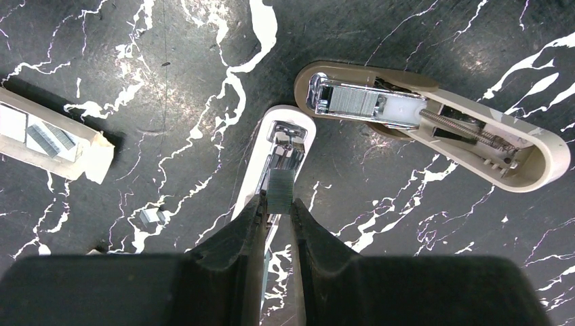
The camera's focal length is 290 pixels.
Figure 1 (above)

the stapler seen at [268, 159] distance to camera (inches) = 6.4
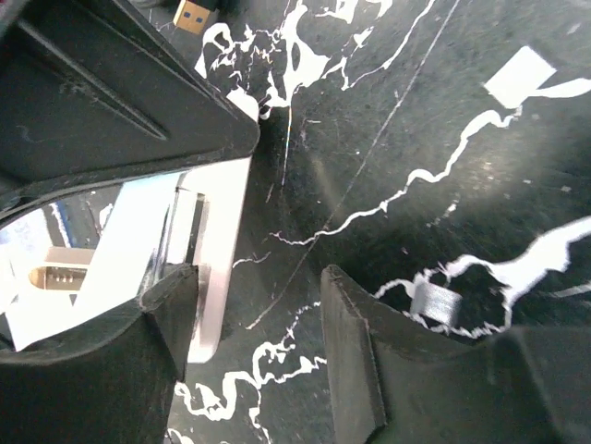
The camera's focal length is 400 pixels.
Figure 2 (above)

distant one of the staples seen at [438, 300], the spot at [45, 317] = spot at [45, 317]
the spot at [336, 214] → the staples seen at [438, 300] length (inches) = 1.8
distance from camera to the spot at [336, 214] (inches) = 5.9
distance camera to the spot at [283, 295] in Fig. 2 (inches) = 7.0
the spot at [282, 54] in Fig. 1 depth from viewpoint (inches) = 5.7
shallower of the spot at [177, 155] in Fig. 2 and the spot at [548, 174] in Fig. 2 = spot at [548, 174] in Fig. 2
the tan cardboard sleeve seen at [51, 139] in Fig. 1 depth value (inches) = 6.2
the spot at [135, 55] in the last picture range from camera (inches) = 4.8
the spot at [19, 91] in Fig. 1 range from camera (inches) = 6.0
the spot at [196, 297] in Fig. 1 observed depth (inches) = 1.6
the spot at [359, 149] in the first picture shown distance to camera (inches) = 6.9
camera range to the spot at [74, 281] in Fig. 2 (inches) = 8.8
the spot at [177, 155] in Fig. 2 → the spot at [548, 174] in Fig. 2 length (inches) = 4.2
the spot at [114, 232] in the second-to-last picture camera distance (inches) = 8.2
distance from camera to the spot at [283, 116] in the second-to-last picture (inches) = 6.0
